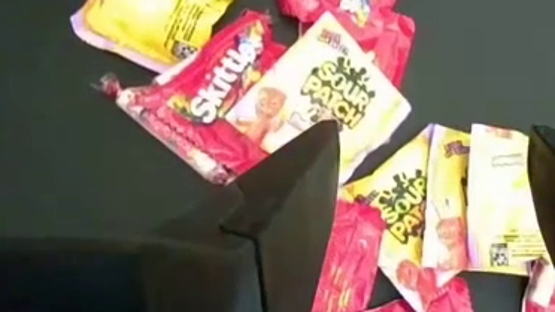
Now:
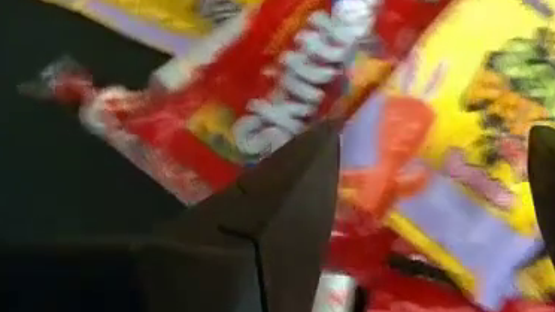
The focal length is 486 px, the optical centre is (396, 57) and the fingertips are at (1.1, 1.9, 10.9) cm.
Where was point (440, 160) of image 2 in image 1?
[289, 118]
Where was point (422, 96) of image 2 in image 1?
[279, 87]
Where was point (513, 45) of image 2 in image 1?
[326, 65]
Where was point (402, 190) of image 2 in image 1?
[270, 131]
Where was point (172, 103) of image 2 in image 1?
[160, 93]
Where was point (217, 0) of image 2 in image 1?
[183, 47]
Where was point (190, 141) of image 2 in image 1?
[168, 110]
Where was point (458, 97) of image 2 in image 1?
[299, 89]
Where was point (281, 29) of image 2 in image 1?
[213, 57]
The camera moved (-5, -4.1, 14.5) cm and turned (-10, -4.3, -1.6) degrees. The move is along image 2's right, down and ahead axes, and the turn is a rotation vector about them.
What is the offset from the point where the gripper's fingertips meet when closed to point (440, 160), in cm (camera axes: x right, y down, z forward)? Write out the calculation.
Same point in image 1: (289, 118)
Lens distortion: small
Without the rotation = (289, 118) rotated by (10, 4.3, 1.6) degrees = (327, 30)
Disparity in y = 30 − 160 = -130 px
Pixels from centre = 30 − 57 = -27 px
Depth = (focal length × move down − pixels from centre × move ahead) / disparity = (486 × (-4.1) − (-27) × 14.5) / (-130) = (-1992.6 − (-391.5)) / (-130) = -1601.1 / (-130) = 12.3 cm
Right of the camera = (x − centre x) × depth / focal length = (440 − 396) × 12.3 / 486 = 1.1 cm
Down from the camera = (y − centre y) × depth / focal length = (160 − 57) × 12.3 / 486 = 2.6 cm
Offset = (right, down, depth) − fingertips = (1.1, 2.6, 12.3) − (1.1, 1.9, 10.9) = (0.0, 0.7, 1.4) cm
Would the fingertips close on that exact spot? maybe
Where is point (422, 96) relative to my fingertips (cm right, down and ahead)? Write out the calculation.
Same point in image 1: (279, 87)
Lens distortion: small
Without the rotation = (279, 87) rotated by (10, 4.3, 1.6) degrees = (317, -1)
Disparity in x = 317 − 422 = -105 px
Pixels from centre = 317 − 396 = -79 px
Depth = (focal length × move right − pixels from centre × move ahead) / disparity = (486 × (-5) − (-79) × 14.5) / (-105) = (-2430 − (-1145.5)) / (-105) = -1284.5 / (-105) = 12.2 cm
Right of the camera = (x − centre x) × depth / focal length = (422 − 396) × 12.2 / 486 = 0.7 cm
Down from the camera = (y − centre y) × depth / focal length = (96 − 57) × 12.2 / 486 = 1.0 cm
Offset = (right, down, depth) − fingertips = (0.7, 1.0, 12.2) − (1.1, 1.9, 10.9) = (-0.4, -0.9, 1.3) cm
Would the fingertips close on that exact spot? no
